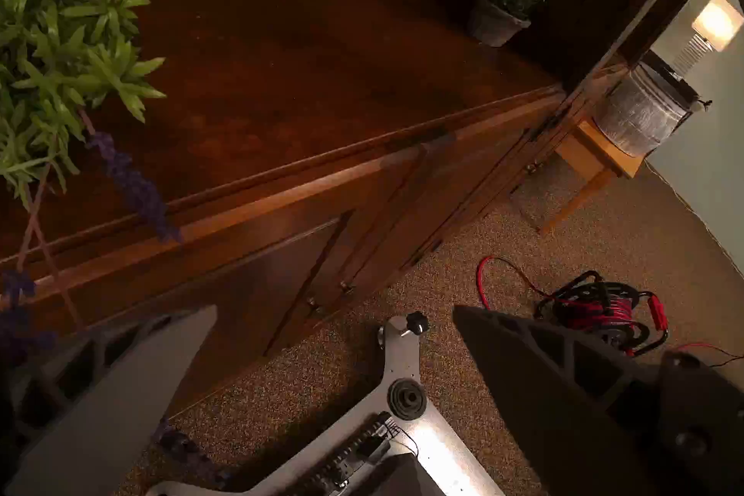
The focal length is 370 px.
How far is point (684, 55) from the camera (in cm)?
221.6
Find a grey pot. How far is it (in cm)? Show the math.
Pixel: (493, 27)
Endpoints: (482, 42), (502, 9)
Size in the image = √((502 - 482)² + (42 - 9)²) = 39 px
True size ≈ 5.5 cm
Distance = focal length × true size / size in the image = 370 × 5.5 / 39 = 52.2 cm
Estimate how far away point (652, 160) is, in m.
2.582
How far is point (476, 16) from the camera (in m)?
0.531
